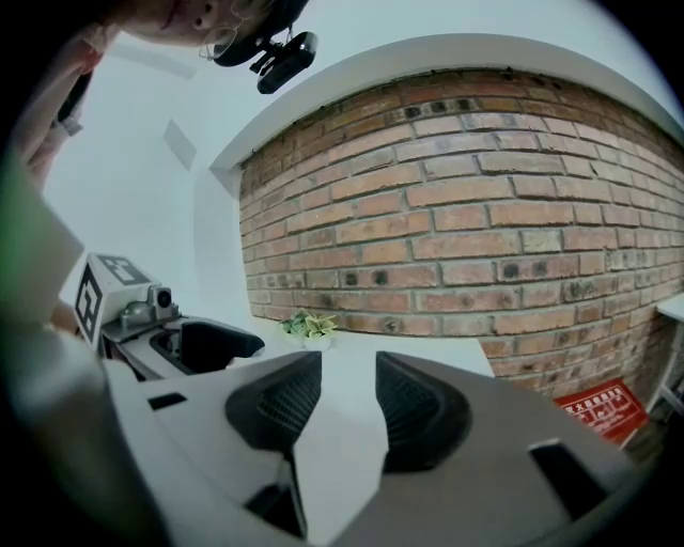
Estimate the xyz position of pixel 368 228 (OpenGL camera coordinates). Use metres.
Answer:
(0.056, 0.107, -0.378)

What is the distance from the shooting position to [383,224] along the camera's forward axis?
1.187ft

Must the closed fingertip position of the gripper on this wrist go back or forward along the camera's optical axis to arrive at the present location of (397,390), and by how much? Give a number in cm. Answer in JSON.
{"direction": "back", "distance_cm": 2.5}

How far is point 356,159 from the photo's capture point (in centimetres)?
37.2

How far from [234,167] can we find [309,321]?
2.558ft

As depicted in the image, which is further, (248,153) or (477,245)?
(248,153)

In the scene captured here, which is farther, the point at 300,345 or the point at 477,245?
the point at 300,345

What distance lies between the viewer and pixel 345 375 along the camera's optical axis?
0.860 feet

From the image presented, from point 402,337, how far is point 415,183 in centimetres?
36.2

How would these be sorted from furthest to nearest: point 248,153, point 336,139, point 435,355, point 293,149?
point 248,153
point 293,149
point 336,139
point 435,355

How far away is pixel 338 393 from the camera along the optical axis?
0.721 ft

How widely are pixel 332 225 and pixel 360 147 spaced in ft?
0.74

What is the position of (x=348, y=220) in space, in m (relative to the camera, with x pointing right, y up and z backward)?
(0.010, 0.132, -0.400)

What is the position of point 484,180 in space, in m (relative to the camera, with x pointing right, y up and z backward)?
(0.295, 0.196, -0.250)

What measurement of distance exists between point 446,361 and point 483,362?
70mm

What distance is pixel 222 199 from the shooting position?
1.849 feet

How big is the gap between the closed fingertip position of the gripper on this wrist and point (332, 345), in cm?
29.4

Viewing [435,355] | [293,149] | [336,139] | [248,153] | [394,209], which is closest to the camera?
[435,355]

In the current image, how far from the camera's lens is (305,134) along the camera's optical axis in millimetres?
433

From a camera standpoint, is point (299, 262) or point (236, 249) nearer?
point (299, 262)

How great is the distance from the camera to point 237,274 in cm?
62.2

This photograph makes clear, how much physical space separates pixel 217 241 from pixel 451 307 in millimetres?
812

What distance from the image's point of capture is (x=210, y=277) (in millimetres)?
520

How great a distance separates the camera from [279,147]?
0.49m

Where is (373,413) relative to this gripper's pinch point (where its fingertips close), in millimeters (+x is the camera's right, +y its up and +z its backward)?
(45, -137, -67)

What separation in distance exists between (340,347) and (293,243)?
1.107ft

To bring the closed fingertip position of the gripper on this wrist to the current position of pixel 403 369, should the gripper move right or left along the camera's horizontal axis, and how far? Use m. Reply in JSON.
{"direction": "right", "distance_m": 0.040}
